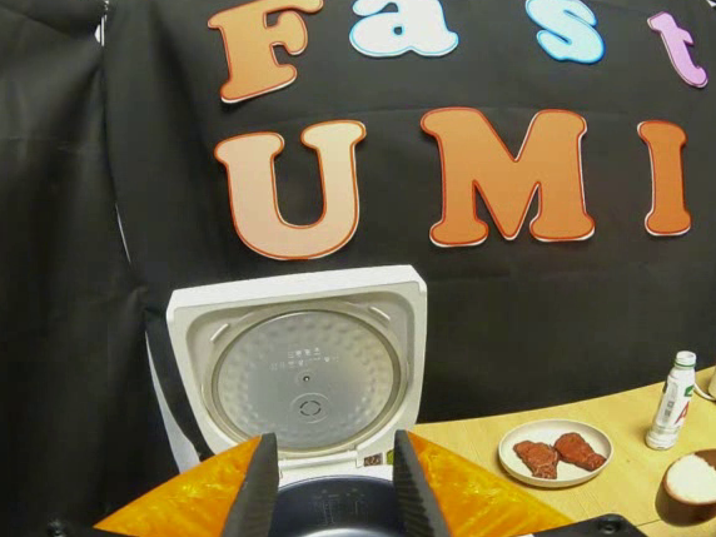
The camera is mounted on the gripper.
- Camera distance of the spot at <364, 35>?
- The z-distance from the camera to the spot at <364, 35> is 73.9 cm.
- What's the depth of the spot at <521, 168> in this frame?
- The distance between the lens and the spot at <521, 168> is 72.9 cm.
- What's the range from the camera to the spot at <376, 373>?
- The spot at <376, 373> is at a depth of 39.2 cm.
- How far is the spot at <468, 269> from me, looking through this camera?
- From where the picture was taken, the spot at <468, 269> is about 78.1 cm away.
- How far does the camera sit from the spot at <319, 312>?
- The depth of the spot at <319, 312> is 35.2 cm.
